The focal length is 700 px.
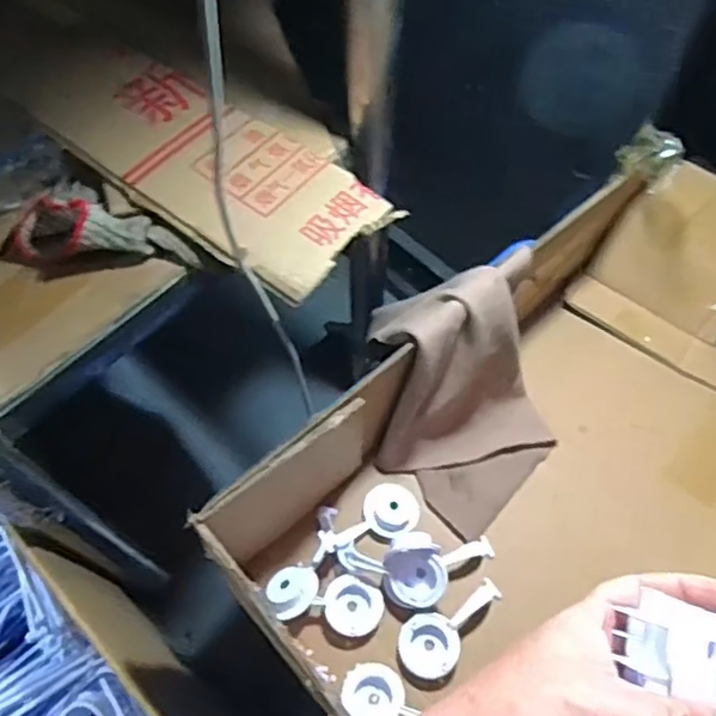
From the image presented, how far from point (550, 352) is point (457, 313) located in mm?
163

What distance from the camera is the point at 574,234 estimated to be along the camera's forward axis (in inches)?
22.17

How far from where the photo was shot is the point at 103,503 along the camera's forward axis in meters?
0.877

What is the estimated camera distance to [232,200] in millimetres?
465

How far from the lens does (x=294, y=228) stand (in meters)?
0.467

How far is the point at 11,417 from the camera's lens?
1.404 feet

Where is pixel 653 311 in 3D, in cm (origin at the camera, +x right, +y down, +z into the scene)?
(26.1, -4.1, 60.7)

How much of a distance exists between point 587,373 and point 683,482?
11.5 cm

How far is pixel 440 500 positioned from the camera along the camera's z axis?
1.781 ft

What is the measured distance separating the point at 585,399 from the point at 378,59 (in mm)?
326

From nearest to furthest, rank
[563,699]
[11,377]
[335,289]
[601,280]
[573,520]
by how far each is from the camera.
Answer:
[563,699] → [11,377] → [573,520] → [601,280] → [335,289]

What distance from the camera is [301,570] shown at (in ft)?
1.683

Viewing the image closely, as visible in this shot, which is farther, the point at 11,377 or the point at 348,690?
the point at 348,690

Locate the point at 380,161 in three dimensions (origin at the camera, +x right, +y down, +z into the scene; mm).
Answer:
(18, -154, 539)

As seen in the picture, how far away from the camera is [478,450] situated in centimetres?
55.7

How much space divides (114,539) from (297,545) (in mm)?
276

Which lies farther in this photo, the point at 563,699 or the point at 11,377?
the point at 11,377

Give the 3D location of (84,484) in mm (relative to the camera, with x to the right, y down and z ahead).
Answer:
(-327, 151, 848)

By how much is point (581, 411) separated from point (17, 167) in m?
0.468

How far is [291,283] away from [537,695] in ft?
0.899

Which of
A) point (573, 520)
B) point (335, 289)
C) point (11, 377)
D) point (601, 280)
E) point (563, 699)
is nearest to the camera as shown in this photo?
point (563, 699)

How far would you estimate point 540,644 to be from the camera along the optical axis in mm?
295

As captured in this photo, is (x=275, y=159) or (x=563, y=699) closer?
(x=563, y=699)
